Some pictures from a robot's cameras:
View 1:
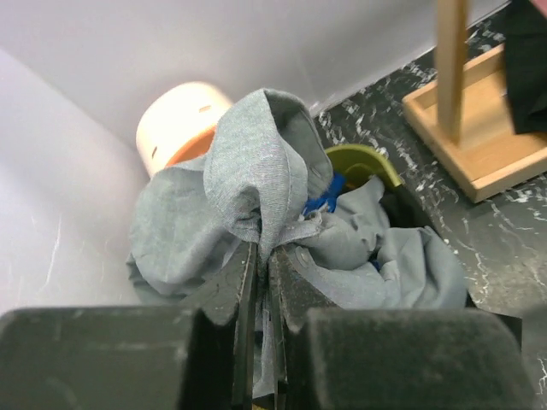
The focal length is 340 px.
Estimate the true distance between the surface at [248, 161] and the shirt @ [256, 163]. The direct distance between the surface at [248, 161] and the shirt @ [256, 163] works out to 0.4 cm.
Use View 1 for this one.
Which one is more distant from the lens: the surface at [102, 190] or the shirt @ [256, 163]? From the camera's viewpoint, the farther of the surface at [102, 190] and the shirt @ [256, 163] is the surface at [102, 190].
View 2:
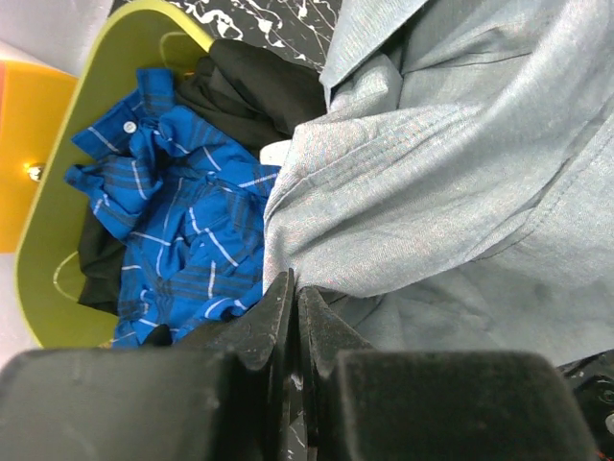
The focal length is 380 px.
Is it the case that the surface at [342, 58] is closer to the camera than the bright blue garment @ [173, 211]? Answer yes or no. yes
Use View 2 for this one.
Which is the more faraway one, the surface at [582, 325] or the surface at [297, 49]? Measured from the camera, the farther of the surface at [582, 325] and the surface at [297, 49] is the surface at [297, 49].
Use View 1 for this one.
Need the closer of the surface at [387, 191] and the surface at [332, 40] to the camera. Of the surface at [387, 191] and the surface at [332, 40], nearest the camera position is the surface at [387, 191].
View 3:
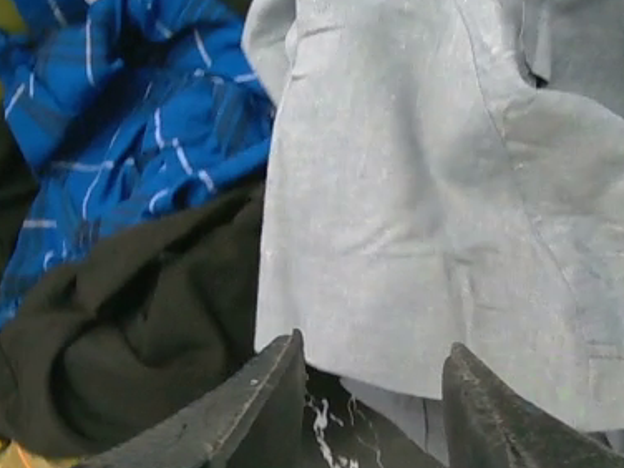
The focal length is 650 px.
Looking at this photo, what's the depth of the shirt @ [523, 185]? From the look of it, the shirt @ [523, 185] is 26.0 cm from the camera.
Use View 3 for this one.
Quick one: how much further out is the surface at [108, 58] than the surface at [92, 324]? With the surface at [92, 324] set to zero depth, the surface at [108, 58] sits at 10.7 cm.
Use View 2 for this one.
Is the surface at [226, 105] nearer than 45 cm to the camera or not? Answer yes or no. yes
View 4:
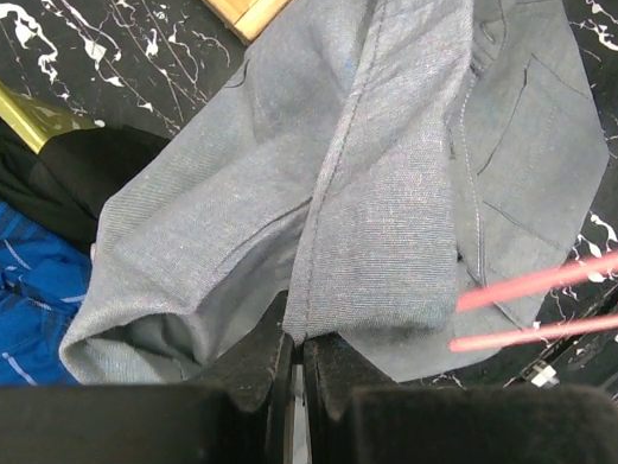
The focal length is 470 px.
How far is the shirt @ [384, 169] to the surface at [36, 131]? The shirt @ [384, 169] and the surface at [36, 131] are 18.8 cm apart.
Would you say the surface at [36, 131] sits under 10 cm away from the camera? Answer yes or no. no
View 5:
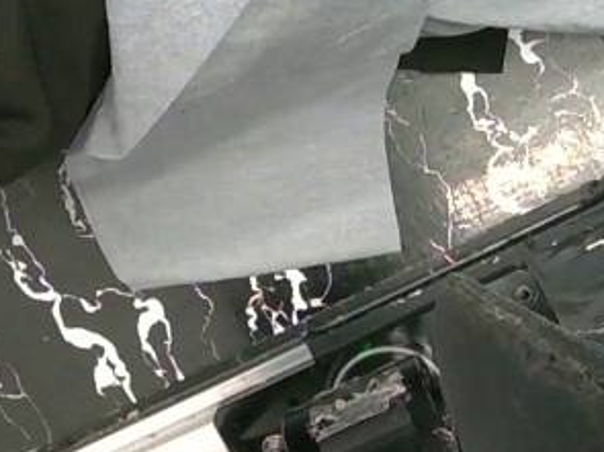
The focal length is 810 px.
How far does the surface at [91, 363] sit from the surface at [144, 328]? Going straight from the surface at [144, 328] to the surface at [91, 363] covers 4.1 cm.
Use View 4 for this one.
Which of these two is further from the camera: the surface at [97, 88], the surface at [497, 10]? Comparing the surface at [97, 88] with the surface at [497, 10], the object at greater depth is the surface at [97, 88].
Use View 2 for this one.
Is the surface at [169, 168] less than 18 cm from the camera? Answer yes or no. no
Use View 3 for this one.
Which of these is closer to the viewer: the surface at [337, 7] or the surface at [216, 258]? In the comparison between the surface at [337, 7] and the surface at [216, 258], the closer to the camera is the surface at [337, 7].
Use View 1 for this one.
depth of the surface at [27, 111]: Relative to the camera, the surface at [27, 111] sits at a depth of 49.9 cm.
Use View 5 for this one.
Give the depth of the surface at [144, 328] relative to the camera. The z-distance from the camera to the surface at [144, 328] is 47.1 cm.
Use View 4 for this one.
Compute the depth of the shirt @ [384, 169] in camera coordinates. Relative to the camera, the shirt @ [384, 169] sits at a depth of 11.2 cm.
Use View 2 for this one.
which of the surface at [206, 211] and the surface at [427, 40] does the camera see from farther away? Measured from the camera, the farther of the surface at [206, 211] and the surface at [427, 40] is the surface at [206, 211].
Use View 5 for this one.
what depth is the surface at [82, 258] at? The picture puts the surface at [82, 258] at a depth of 46.5 cm.
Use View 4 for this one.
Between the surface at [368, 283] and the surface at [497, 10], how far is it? Measured point to point, the surface at [497, 10] and the surface at [368, 283] are 28.1 cm apart.
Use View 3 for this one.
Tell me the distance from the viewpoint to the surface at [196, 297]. The distance from the camera to the surface at [196, 297] is 30.6 cm.
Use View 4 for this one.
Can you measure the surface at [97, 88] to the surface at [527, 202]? Measured point to point, the surface at [97, 88] and the surface at [527, 202] are 34.9 cm apart.
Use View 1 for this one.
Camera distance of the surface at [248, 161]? The surface at [248, 161] sits 12.6 cm from the camera.
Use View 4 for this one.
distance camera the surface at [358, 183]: The picture puts the surface at [358, 183] at a depth of 11.3 cm.
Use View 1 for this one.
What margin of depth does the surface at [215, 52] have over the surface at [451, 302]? From the camera, the surface at [215, 52] is more distant than the surface at [451, 302] by 26.9 cm.
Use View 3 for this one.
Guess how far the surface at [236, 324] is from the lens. The camera depth at the surface at [236, 324] is 31.2 cm.
